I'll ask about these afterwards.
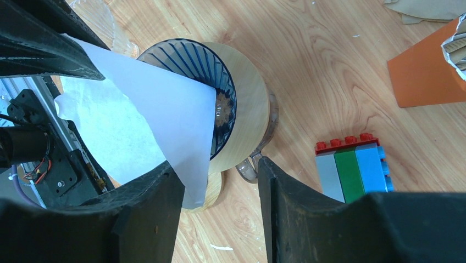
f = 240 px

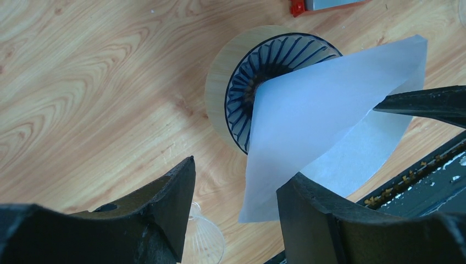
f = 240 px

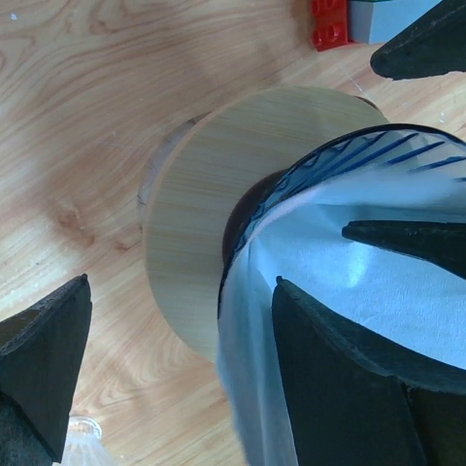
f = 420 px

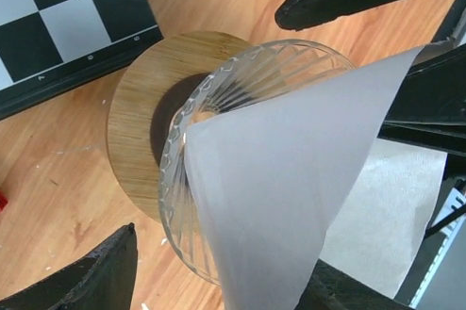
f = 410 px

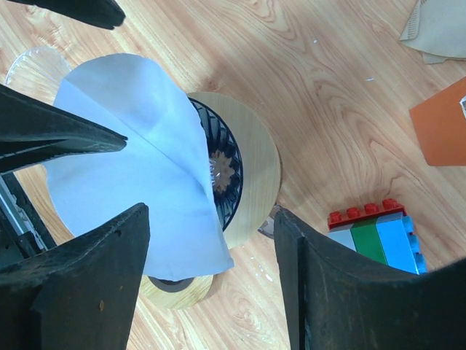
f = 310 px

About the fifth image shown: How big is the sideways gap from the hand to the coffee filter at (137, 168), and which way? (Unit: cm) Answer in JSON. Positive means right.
{"right_cm": -4}
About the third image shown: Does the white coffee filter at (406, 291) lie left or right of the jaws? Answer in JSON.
{"value": "right"}
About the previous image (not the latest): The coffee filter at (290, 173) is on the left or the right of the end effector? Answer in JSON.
{"value": "right"}
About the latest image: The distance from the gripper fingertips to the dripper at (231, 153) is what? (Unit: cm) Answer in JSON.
{"value_cm": 4}
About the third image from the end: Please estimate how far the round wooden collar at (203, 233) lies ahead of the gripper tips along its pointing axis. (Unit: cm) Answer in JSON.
{"value_cm": 2}
